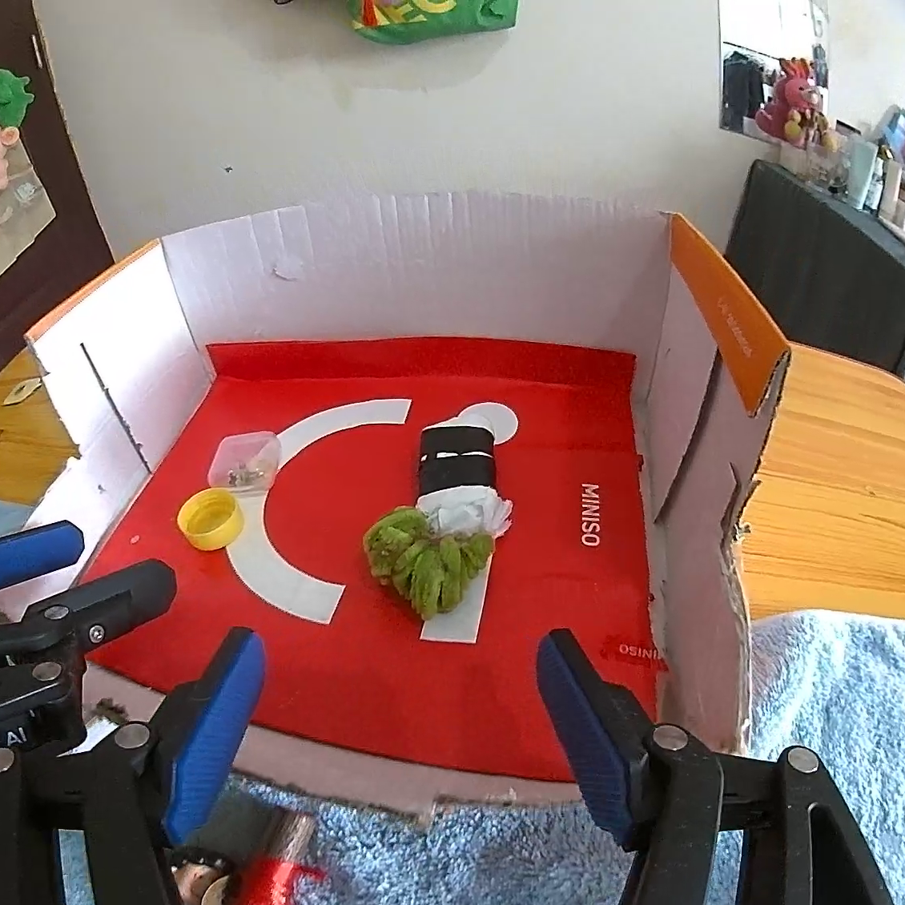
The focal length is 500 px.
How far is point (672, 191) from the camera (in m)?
0.84
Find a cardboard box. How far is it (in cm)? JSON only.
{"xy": [577, 275], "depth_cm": 20.3}
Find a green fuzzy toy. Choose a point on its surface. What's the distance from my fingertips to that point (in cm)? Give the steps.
Where the fingertips would meet: pixel (400, 646), depth ≈ 12.9 cm
Green fuzzy toy: pixel (430, 571), depth ≈ 16.4 cm
Ahead = object depth − fingertip depth = 16.4 − 12.9 = 3.5 cm
Right of the fingertips ≈ 1.0 cm
Down from the fingertips ≈ -1.6 cm
Total distance = √(ahead² + right² + down²) = √(3.5² + 1.0² + (-1.6)²) = 4.0 cm
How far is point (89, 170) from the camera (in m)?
1.03
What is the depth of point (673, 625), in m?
0.15
